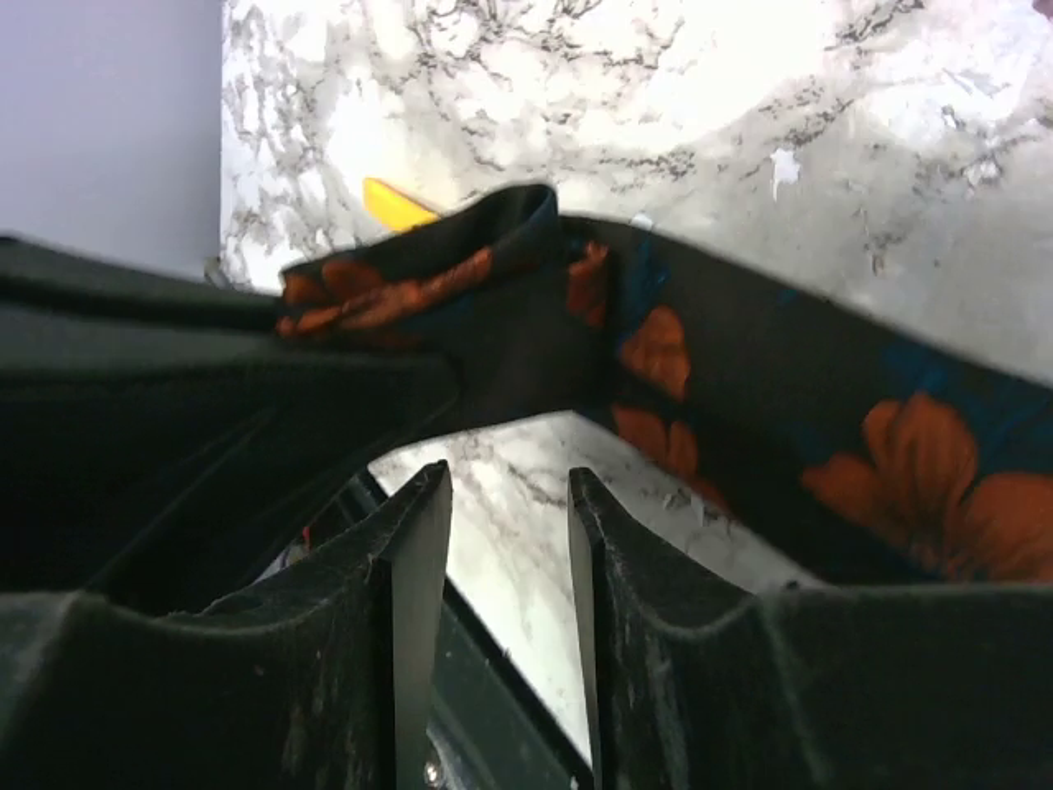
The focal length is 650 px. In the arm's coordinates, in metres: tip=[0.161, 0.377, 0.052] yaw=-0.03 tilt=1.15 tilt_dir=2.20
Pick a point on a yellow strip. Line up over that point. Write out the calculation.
Yellow strip: at (392, 209)
Spot straight below the gripper: (506, 484)
Offset right in the image ≈ -0.113 m
Offset up in the image ≈ 0.088 m
Image right, in the arm's axes = (cos(yaw), sin(yaw)) = (cos(-0.03), sin(-0.03)) = (1.000, -0.030)
Image up, in the arm's axes = (-sin(yaw), cos(yaw)) = (0.030, 1.000)
Move = offset right × image right + offset up × image up = -0.113 × (1.000, -0.030) + 0.088 × (0.030, 1.000) = (-0.110, 0.091) m
Goal = tip + move = (0.161, 0.377) + (-0.110, 0.091) = (0.051, 0.468) m
Length of the move = √((-0.110)² + 0.091²) = 0.143 m
Lined up before moving (within 0.02 m)? 0.143 ≥ 0.02, so no
